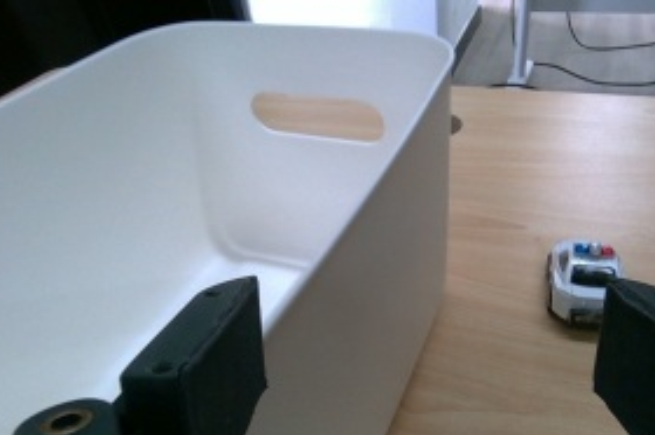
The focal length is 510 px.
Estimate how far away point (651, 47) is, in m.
1.99
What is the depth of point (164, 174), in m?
0.30
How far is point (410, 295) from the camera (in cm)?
23.6
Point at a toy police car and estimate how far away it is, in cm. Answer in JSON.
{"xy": [583, 263], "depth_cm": 27.7}
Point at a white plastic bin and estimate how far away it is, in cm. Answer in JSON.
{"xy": [111, 192], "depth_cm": 27.7}
